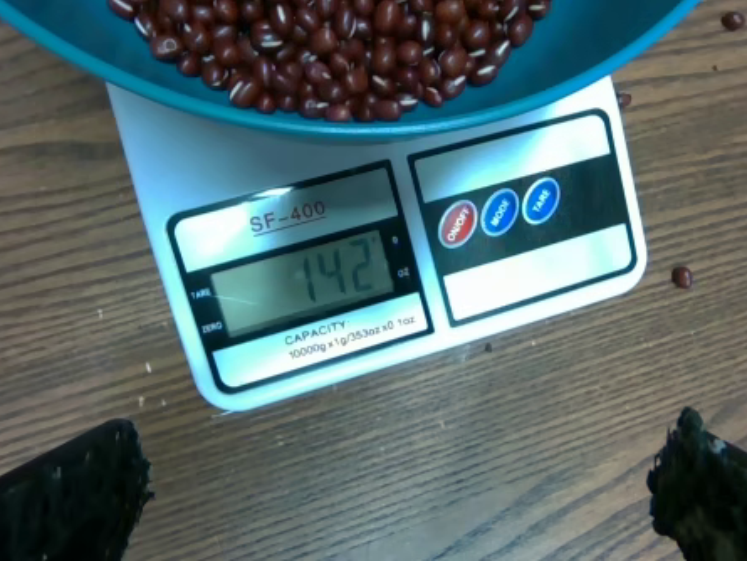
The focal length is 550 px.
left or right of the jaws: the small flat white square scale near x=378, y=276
Left.

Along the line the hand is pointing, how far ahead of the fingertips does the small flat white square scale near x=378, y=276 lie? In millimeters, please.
79 millimeters.

